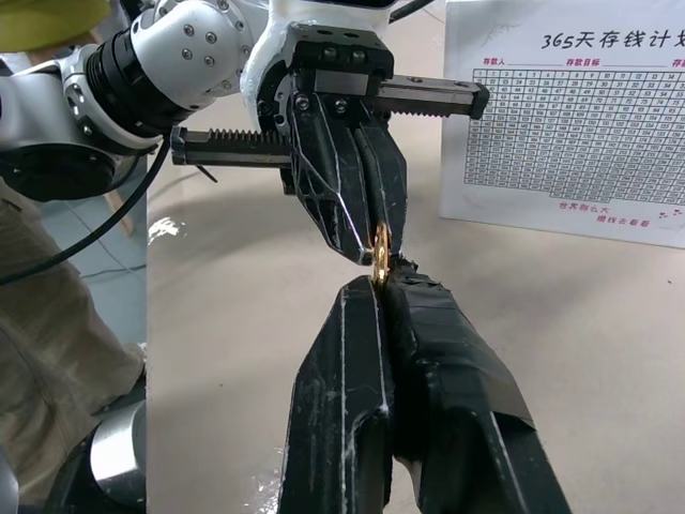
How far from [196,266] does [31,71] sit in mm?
150

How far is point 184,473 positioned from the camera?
207 millimetres

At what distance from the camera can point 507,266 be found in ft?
0.882

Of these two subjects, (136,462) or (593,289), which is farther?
(136,462)

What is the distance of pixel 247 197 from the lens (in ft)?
1.126

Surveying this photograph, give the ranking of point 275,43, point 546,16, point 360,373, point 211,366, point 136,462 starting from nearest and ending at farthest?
point 360,373
point 275,43
point 546,16
point 211,366
point 136,462

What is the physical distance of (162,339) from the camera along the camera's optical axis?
0.261 meters

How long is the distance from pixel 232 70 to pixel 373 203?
149 mm

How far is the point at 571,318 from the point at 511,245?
2.41 inches

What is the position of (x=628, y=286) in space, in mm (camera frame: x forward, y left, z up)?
(246, -173, -17)

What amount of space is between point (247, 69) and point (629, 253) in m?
0.248

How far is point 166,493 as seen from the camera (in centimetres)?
20.1

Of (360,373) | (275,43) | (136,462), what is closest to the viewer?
(360,373)

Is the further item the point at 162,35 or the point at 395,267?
the point at 162,35

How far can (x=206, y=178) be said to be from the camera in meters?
0.367

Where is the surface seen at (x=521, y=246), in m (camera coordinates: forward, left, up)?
(0.277, -0.122, 0.007)

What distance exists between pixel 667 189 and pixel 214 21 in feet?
0.835

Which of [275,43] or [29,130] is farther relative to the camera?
[29,130]

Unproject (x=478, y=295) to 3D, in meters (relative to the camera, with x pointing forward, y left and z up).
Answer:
(0.258, -0.087, -0.023)

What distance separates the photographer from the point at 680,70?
0.618 ft

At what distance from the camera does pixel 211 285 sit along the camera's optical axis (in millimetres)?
289

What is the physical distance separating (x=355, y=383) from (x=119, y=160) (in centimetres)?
26.5

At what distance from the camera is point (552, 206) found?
0.264 m
